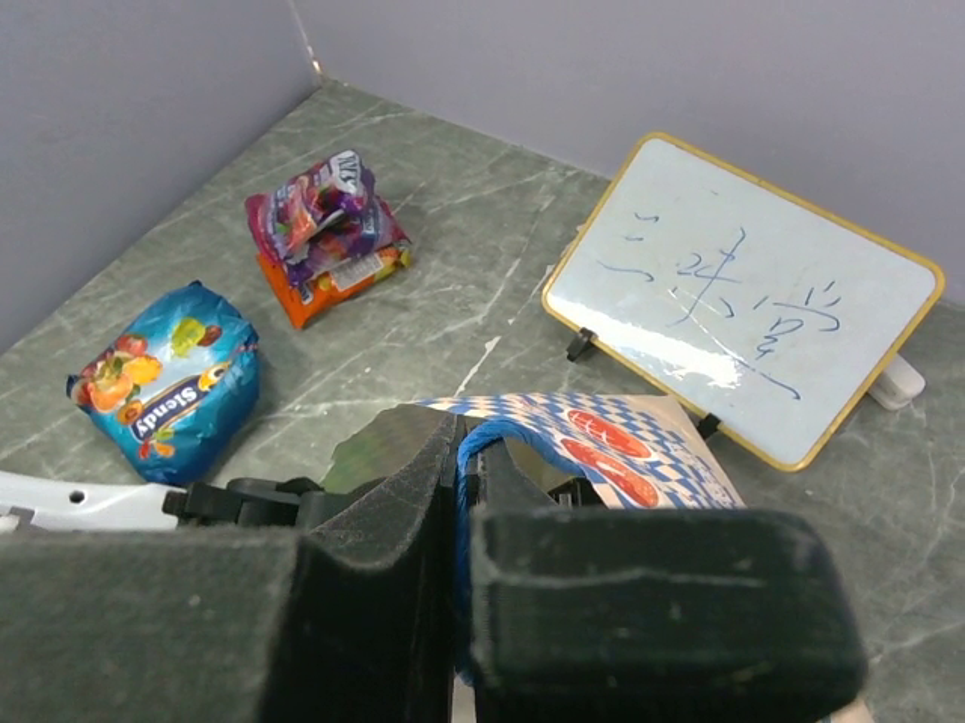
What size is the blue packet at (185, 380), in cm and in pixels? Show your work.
Physical span ≈ 16.9 cm
Endpoints: (116, 443), (249, 323)
Apparent span = √((249 − 116)² + (443 − 323)²) = 179 px
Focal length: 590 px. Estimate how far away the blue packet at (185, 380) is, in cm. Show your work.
Depth = focal length × physical span / apparent span = 590 × 16.9 / 179 = 55.7 cm
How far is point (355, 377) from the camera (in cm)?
63.5
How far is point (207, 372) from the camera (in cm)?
59.4
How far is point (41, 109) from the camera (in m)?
0.65
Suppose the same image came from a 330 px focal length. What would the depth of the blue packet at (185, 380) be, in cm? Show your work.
Depth = focal length × physical span / apparent span = 330 × 16.9 / 179 = 31.2 cm
